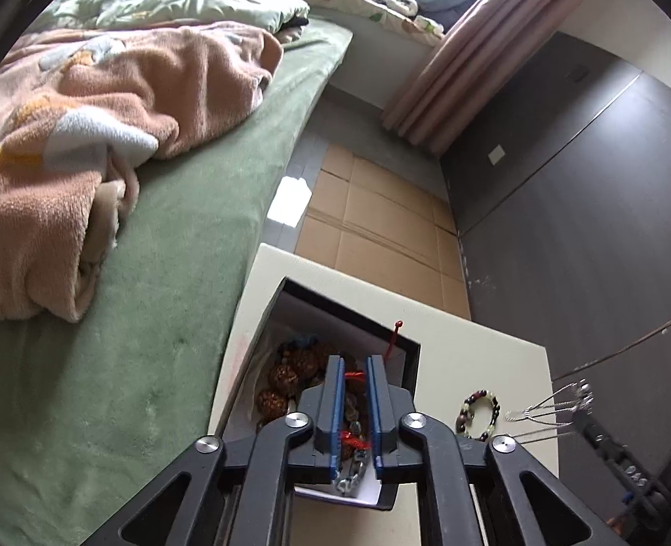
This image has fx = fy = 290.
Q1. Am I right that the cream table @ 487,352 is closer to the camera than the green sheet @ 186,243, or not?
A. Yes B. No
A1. B

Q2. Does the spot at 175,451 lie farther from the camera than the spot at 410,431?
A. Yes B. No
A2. A

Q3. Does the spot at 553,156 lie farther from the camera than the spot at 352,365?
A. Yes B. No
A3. A

